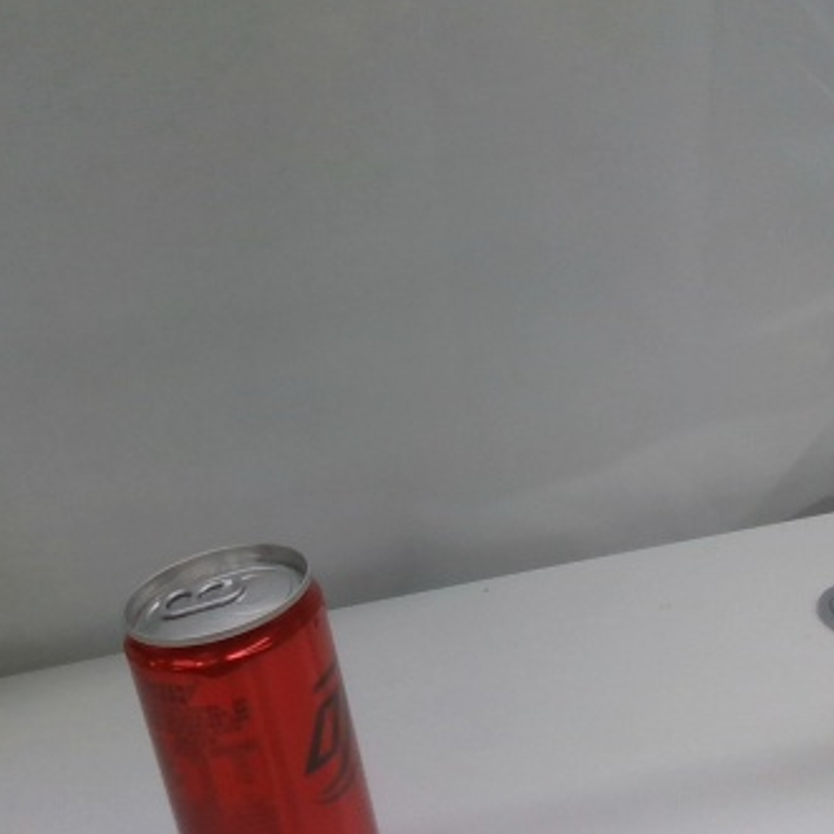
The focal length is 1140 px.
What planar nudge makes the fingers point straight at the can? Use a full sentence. Relative to where the gripper currently aims, the can lies 0.033 meters left and 0.106 meters down.
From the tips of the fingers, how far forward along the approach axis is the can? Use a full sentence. Along the gripper's pointing direction, the can lies ahead of the fingertips by 0.148 meters.
